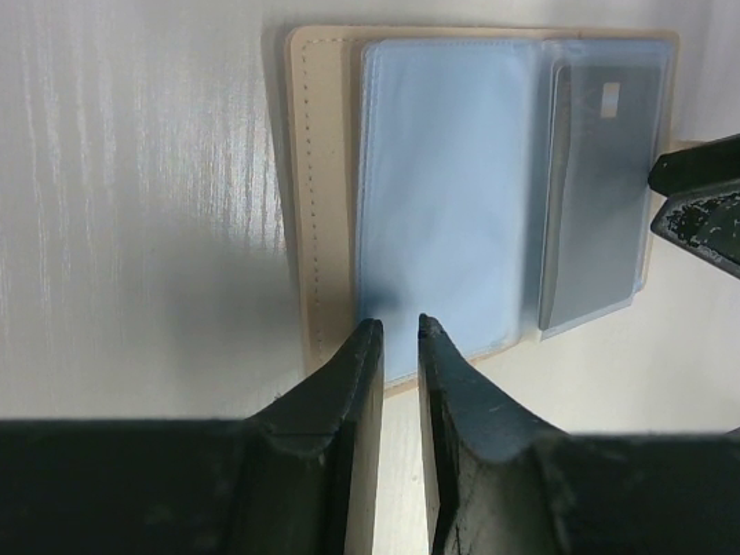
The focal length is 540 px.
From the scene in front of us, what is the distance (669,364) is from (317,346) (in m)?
0.207

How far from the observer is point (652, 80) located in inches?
7.13

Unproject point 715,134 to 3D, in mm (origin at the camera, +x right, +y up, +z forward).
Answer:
(153, 63, 227)

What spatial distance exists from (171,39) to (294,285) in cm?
6.2

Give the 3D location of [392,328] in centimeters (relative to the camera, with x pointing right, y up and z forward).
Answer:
(0.6, -1.4, 15.4)

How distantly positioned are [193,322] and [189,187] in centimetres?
3.2

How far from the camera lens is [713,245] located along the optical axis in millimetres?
148

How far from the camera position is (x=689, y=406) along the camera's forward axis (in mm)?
294

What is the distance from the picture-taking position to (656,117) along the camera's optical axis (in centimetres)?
18.7

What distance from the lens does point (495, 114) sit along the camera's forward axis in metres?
0.149

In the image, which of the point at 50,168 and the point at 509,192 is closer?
the point at 50,168

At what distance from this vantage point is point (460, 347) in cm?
17.1

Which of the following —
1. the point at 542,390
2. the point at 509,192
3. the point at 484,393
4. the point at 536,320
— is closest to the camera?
the point at 484,393

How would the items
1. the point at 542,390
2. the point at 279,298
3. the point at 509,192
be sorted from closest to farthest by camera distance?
1. the point at 279,298
2. the point at 509,192
3. the point at 542,390

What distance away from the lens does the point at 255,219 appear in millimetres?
128

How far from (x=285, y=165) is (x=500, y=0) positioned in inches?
3.09

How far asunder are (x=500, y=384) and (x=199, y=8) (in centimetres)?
15.2

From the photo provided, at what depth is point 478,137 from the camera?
0.488 feet

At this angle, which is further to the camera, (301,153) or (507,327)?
(507,327)

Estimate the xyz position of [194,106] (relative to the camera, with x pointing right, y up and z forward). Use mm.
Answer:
(-37, 36, 113)

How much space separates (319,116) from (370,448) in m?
0.076

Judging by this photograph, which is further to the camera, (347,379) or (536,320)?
(536,320)

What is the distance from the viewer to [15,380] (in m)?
0.111
